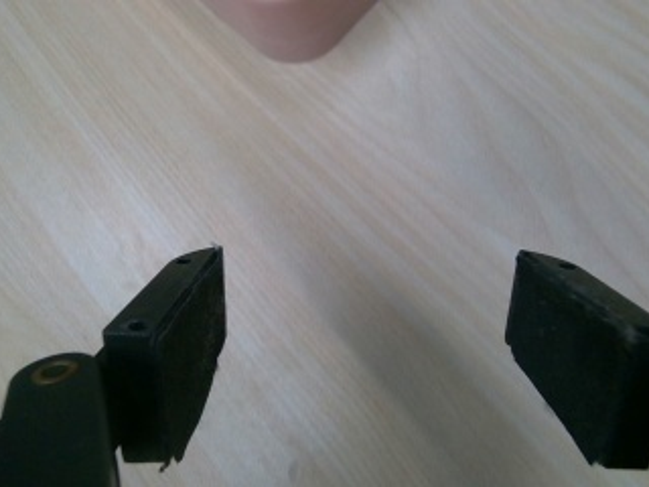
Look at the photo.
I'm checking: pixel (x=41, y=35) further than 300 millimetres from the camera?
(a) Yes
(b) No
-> b
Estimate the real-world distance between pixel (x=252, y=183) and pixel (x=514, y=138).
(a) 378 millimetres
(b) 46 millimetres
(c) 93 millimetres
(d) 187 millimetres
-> c
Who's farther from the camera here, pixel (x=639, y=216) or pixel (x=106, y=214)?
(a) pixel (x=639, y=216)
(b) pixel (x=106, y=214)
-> b
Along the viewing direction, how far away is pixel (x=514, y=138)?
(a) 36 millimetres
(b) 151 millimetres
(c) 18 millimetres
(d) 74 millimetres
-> b
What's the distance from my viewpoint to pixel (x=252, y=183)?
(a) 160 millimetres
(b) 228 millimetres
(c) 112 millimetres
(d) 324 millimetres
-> a
